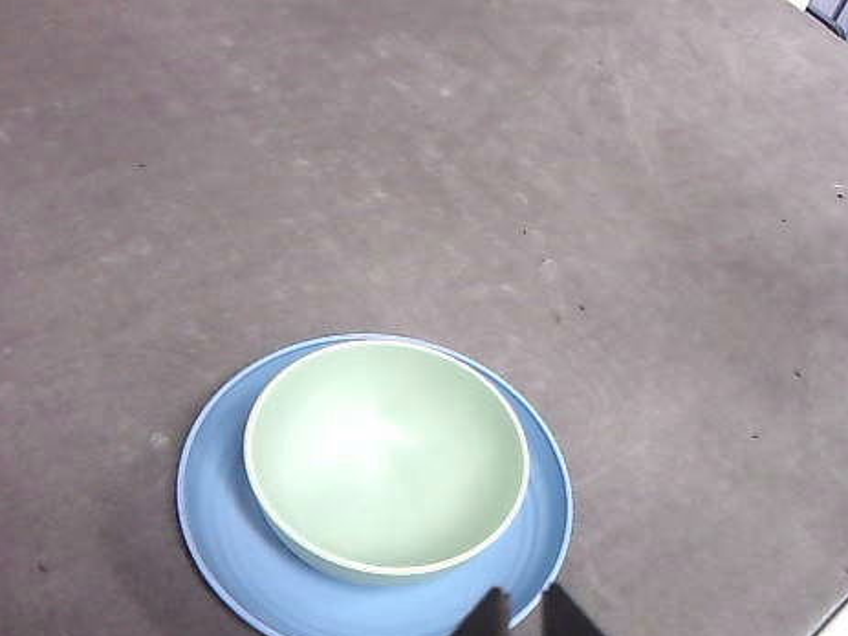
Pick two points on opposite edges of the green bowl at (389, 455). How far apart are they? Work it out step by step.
True size ~ 13.8 cm
Edge pixels: (253, 491), (520, 424)
Apparent size = sqrt((520 - 253)**2 + (491 - 424)**2) = 275 px
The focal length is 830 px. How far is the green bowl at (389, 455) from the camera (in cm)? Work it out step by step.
Distance = focal length * true size / apparent size = 830 * 13.8 / 275 = 41.7 cm
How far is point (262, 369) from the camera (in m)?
0.46
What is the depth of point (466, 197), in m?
0.62
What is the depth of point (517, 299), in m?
0.57
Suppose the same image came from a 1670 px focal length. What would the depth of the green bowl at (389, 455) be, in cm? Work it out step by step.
Distance = focal length * true size / apparent size = 1670 * 13.8 / 275 = 83.8 cm
